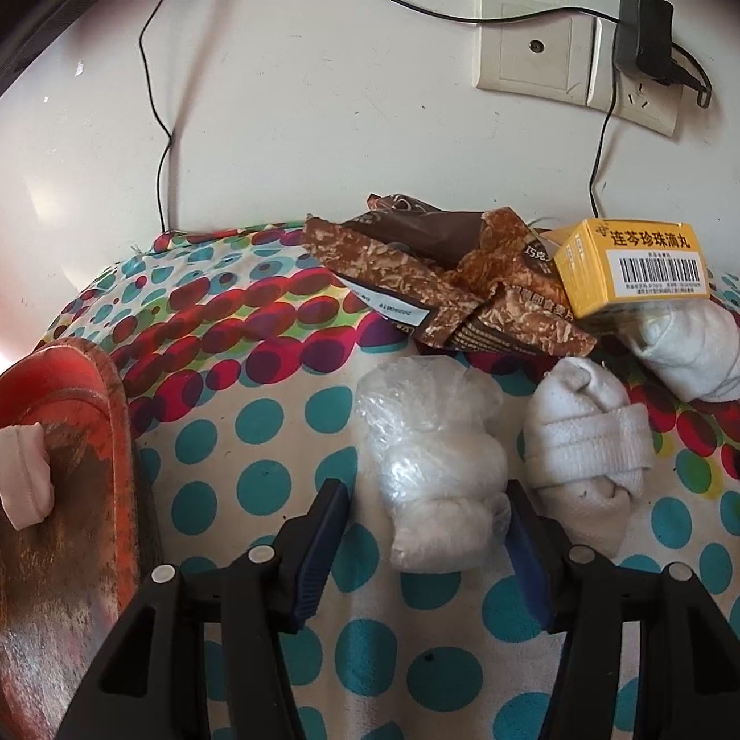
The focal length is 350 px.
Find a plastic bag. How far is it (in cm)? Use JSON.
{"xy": [428, 412], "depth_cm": 10.6}
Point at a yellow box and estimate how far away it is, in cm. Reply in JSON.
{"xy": [615, 266], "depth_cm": 9.4}
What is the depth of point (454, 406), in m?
0.11
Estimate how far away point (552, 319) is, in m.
0.12
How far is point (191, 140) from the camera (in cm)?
19.1
